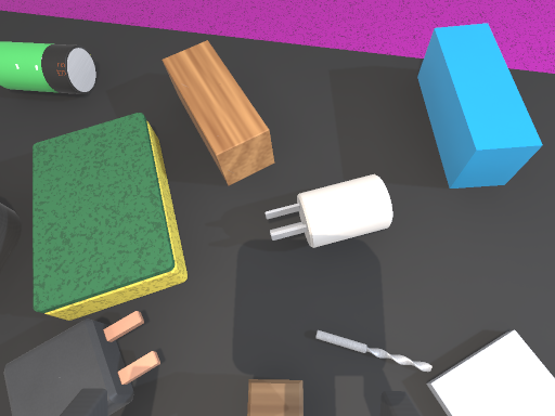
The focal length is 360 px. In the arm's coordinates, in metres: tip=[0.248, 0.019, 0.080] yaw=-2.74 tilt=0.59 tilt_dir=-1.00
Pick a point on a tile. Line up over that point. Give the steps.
Tile: pixel (498, 382)
Where the gripper would land: (258, 402)
Gap right in the picture ≈ 0.104 m
Gap up in the picture ≈ 0.008 m
Picture right, in the arm's axes = (cos(yaw), sin(yaw)) = (cos(-2.74), sin(-2.74)) = (-0.920, -0.391)
Picture up, in the arm's axes = (-sin(yaw), cos(yaw)) = (0.391, -0.920)
Move = gap right · picture right + gap up · picture up = 0.104 · (-0.920, -0.391) + 0.008 · (0.391, -0.920) = (-0.093, -0.048) m
Target = tip + move = (0.248, 0.019) + (-0.093, -0.048) = (0.155, -0.029) m
Length of the move = √((-0.093)² + (-0.048)²) = 0.105 m
Already lined up (within 0.02 m)? 0.105 ≥ 0.02, so no
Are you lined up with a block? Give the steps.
Block: pixel (275, 398)
Where the gripper would land: (258, 402)
Gap right in the picture ≈ 0.007 m
Gap up in the picture ≈ 0.001 m
Picture right, in the arm's axes = (cos(yaw), sin(yaw)) = (cos(-2.74), sin(-2.74)) = (-0.920, -0.391)
Picture up, in the arm's axes = (-sin(yaw), cos(yaw)) = (0.391, -0.920)
Move = gap right · picture right + gap up · picture up = 0.007 · (-0.920, -0.391) + 0.001 · (0.391, -0.920) = (-0.006, -0.004) m
Target = tip + move = (0.248, 0.019) + (-0.006, -0.004) = (0.242, 0.015) m
Length of the move = √((-0.006)² + (-0.004)²) = 0.007 m
Lined up (within 0.02 m)? 0.007 < 0.02, so yes
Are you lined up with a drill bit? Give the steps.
Drill bit: pixel (373, 351)
Where the gripper would land: (258, 402)
Gap right in the picture ≈ 0.052 m
Gap up in the picture ≈ 0.021 m
Picture right, in the arm's axes = (cos(yaw), sin(yaw)) = (cos(-2.74), sin(-2.74)) = (-0.920, -0.391)
Picture up, in the arm's axes = (-sin(yaw), cos(yaw)) = (0.391, -0.920)
Move = gap right · picture right + gap up · picture up = 0.052 · (-0.920, -0.391) + 0.021 · (0.391, -0.920) = (-0.040, -0.040) m
Target = tip + move = (0.248, 0.019) + (-0.040, -0.040) = (0.208, -0.021) m
Length of the move = √((-0.040)² + (-0.040)²) = 0.057 m
Lined up (within 0.02 m)? 0.057 ≥ 0.02, so no
